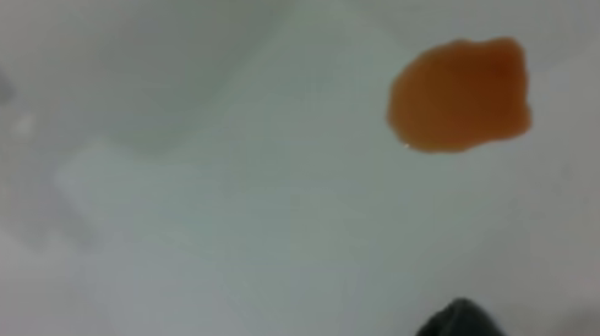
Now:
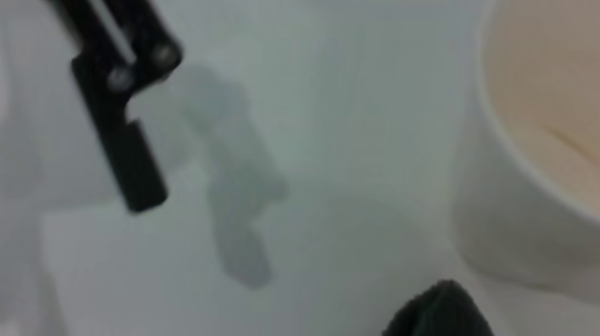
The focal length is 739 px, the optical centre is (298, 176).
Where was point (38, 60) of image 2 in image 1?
out of view
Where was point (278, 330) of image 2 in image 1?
[173, 76]
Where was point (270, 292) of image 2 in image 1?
[157, 51]
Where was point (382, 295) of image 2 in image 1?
[250, 20]
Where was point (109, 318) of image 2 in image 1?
[34, 114]
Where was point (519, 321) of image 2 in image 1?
out of view
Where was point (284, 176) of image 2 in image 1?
out of view
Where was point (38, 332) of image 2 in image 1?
out of view
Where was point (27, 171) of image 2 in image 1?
out of view
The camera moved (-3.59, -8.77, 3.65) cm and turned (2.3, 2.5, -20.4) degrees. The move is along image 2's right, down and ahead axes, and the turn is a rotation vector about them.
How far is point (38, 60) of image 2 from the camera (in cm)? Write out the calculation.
In image 1: out of view, so can't triangulate
Estimated depth ≈ 25.2 cm
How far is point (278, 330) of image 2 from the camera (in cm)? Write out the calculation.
In image 1: (173, 76)
Lens distortion: small
With the camera's turn undone = (173, 76) rotated by (-2.3, -2.5, 20.4) degrees = (179, 62)
Disparity in y = 62 − 330 = -268 px
Pixels from centre = 62 − 176 = -114 px
Depth = (focal length × move down − pixels from centre × move ahead) ÷ disparity = (739 × (-8.77) − (-114) × 3.65) ÷ (-268) = (-6481.03 − (-416.1)) ÷ (-268) = -6064.93 ÷ (-268) = 22.6 cm
